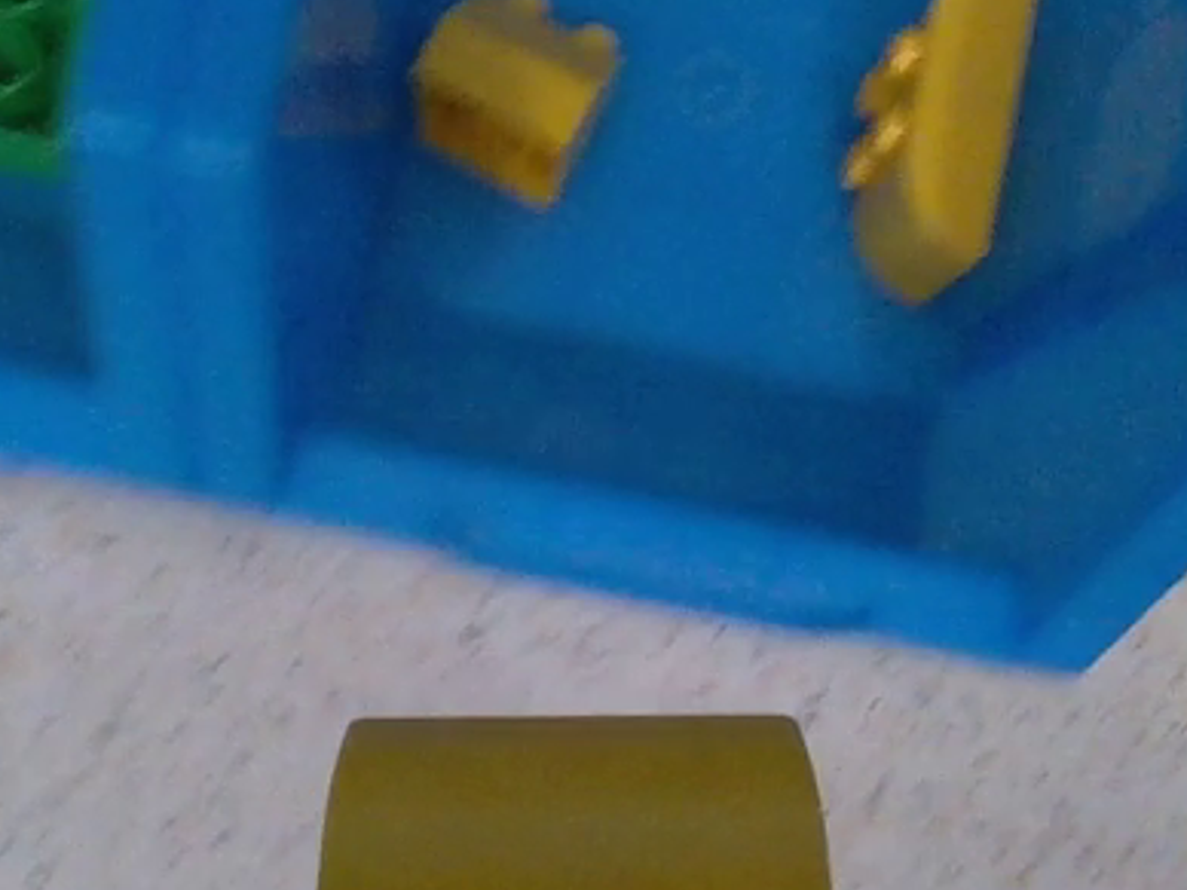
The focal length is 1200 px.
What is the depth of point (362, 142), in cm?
20.9
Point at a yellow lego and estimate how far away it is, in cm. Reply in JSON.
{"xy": [509, 81], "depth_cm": 22.2}
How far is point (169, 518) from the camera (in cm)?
24.7
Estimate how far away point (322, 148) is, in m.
0.176
